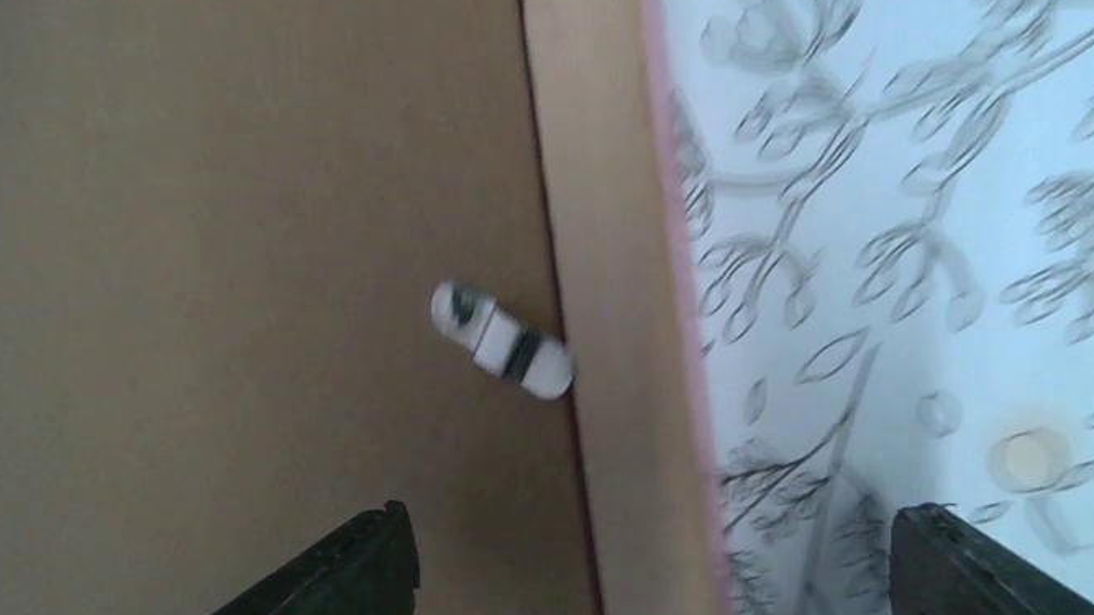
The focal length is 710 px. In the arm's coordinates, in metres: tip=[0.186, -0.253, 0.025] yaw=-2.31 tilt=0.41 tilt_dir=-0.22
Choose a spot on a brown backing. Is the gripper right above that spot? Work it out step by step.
Brown backing: at (217, 227)
Spot straight below the gripper: (658, 529)
Offset right in the picture ≈ -0.073 m
Offset up in the picture ≈ 0.044 m
Picture right, in the arm's axes = (cos(yaw), sin(yaw)) = (cos(-2.31), sin(-2.31)) = (-0.674, -0.739)
Picture up, in the arm's axes = (-sin(yaw), cos(yaw)) = (0.739, -0.674)
Move = offset right * picture right + offset up * picture up = -0.073 * (-0.674, -0.739) + 0.044 * (0.739, -0.674) = (0.082, 0.024) m
Target = tip + move = (0.186, -0.253) + (0.082, 0.024) = (0.268, -0.229) m
Length of the move = sqrt(0.082^2 + 0.024^2) = 0.085 m
Lined up (within 0.02 m)? 0.085 >= 0.02, so no
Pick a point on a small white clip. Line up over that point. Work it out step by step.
Small white clip: at (504, 343)
Spot straight below the gripper: (658, 529)
Offset right in the picture ≈ -0.021 m
Offset up in the picture ≈ 0.026 m
Picture right, in the arm's axes = (cos(yaw), sin(yaw)) = (cos(-2.31), sin(-2.31)) = (-0.674, -0.739)
Picture up, in the arm's axes = (-sin(yaw), cos(yaw)) = (0.739, -0.674)
Move = offset right * picture right + offset up * picture up = -0.021 * (-0.674, -0.739) + 0.026 * (0.739, -0.674) = (0.033, -0.002) m
Target = tip + move = (0.186, -0.253) + (0.033, -0.002) = (0.219, -0.255) m
Length of the move = sqrt(0.033^2 + (-0.002)^2) = 0.033 m
Lined up to begin with (within 0.02 m)? 0.033 >= 0.02, so no
